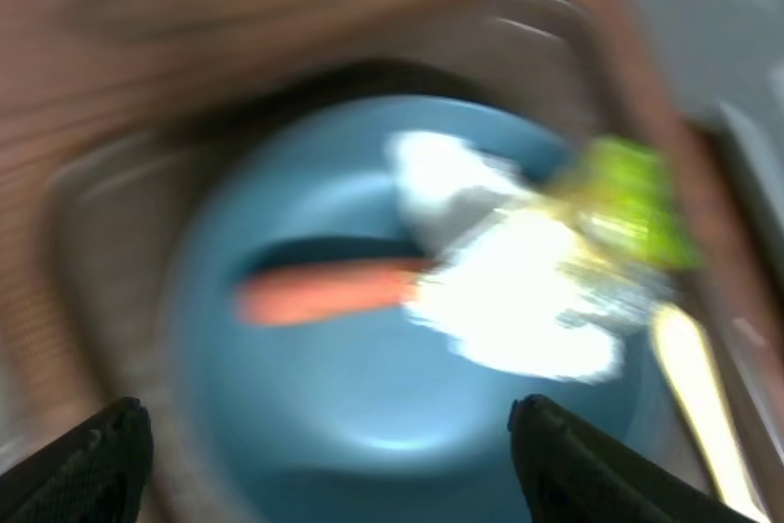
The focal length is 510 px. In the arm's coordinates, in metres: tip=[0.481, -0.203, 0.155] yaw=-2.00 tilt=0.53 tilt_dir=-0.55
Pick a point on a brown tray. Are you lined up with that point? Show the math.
Brown tray: pixel (500, 50)
Going straight down, the gripper lands at: (301, 335)
Error right in the picture ≈ 0.102 m
Error up in the picture ≈ 0.148 m
Picture right, in the arm's axes = (cos(yaw), sin(yaw)) = (cos(-2.00), sin(-2.00)) = (-0.416, -0.909)
Picture up, in the arm's axes = (-sin(yaw), cos(yaw)) = (0.909, -0.416)
Move = error right × picture right + error up × picture up = 0.102 × (-0.416, -0.909) + 0.148 × (0.909, -0.416) = (0.092, -0.154) m
Target = tip + move = (0.481, -0.203) + (0.092, -0.154) = (0.573, -0.357) m
Distance to move = √(0.092² + (-0.154)²) = 0.179 m
Lined up (within 0.02 m)? 0.179 ≥ 0.02, so no
